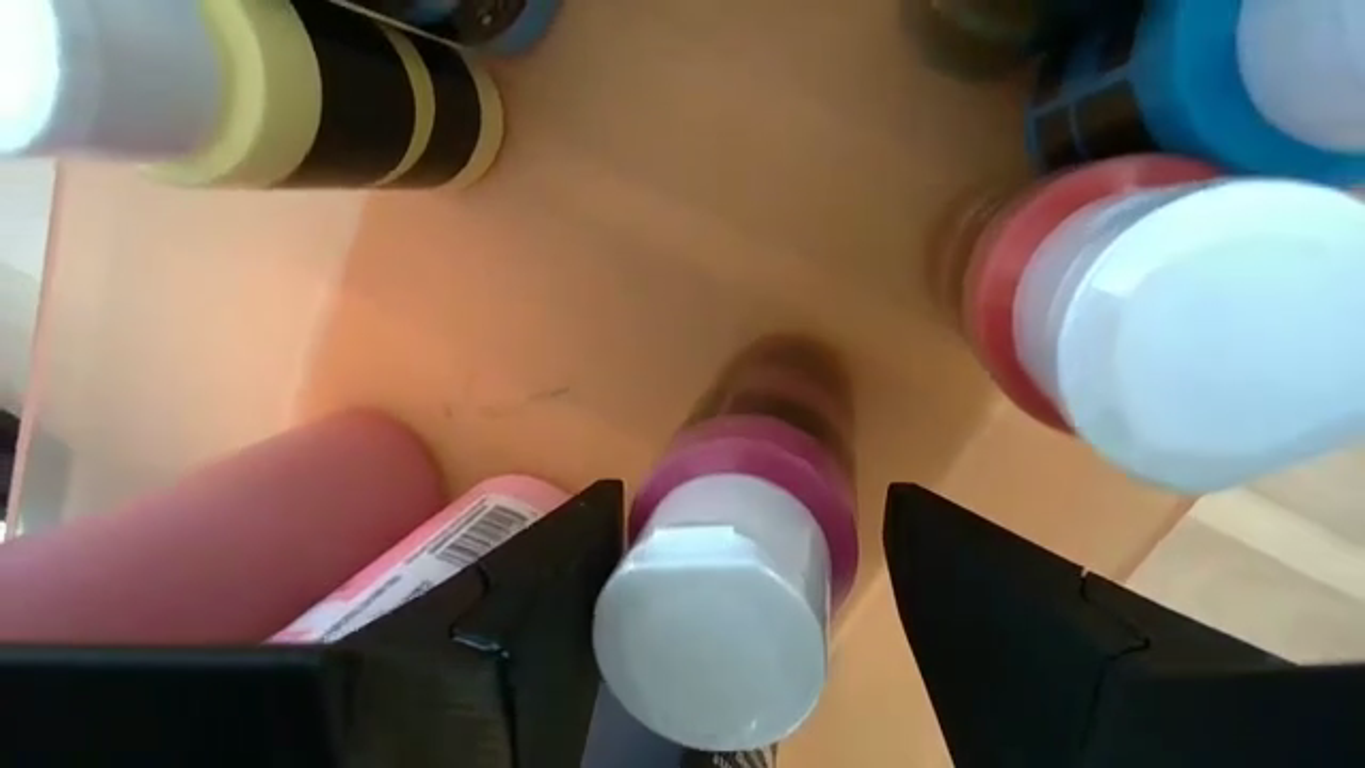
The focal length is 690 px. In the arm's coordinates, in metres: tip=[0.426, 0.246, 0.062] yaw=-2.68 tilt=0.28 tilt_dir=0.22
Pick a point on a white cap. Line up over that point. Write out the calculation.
White cap: at (715, 609)
Where the gripper would land: (752, 511)
Offset right in the picture ≈ 0.003 m
Offset up in the picture ≈ 0.006 m, after correcting for the viewing angle (in raw pixels, the point is below the landing spot)
Picture right, in the arm's axes = (cos(yaw), sin(yaw)) = (cos(-2.68), sin(-2.68)) = (-0.895, -0.445)
Picture up, in the arm's axes = (-sin(yaw), cos(yaw)) = (0.445, -0.895)
Move = offset right × picture right + offset up × picture up = 0.003 × (-0.895, -0.445) + 0.006 × (0.445, -0.895) = (0.000, -0.007) m
Goal = tip + move = (0.426, 0.246) + (0.000, -0.007) = (0.426, 0.239) m
Distance to move = √(0.000² + (-0.007)²) = 0.007 m
Lined up before moving (within 0.02 m)? 0.007 < 0.02, so yes
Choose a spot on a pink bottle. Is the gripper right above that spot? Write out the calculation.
Pink bottle: at (237, 542)
Where the gripper would land: (752, 511)
Offset right in the picture ≈ -0.102 m
Offset up in the picture ≈ -0.017 m
Picture right, in the arm's axes = (cos(yaw), sin(yaw)) = (cos(-2.68), sin(-2.68)) = (-0.895, -0.445)
Picture up, in the arm's axes = (-sin(yaw), cos(yaw)) = (0.445, -0.895)
Move = offset right × picture right + offset up × picture up = -0.102 × (-0.895, -0.445) + (-0.017) × (0.445, -0.895) = (0.084, 0.061) m
Goal = tip + move = (0.426, 0.246) + (0.084, 0.061) = (0.510, 0.307) m
Distance to move = √(0.084² + 0.061²) = 0.104 m
Lined up (within 0.02 m)? 0.104 ≥ 0.02, so no
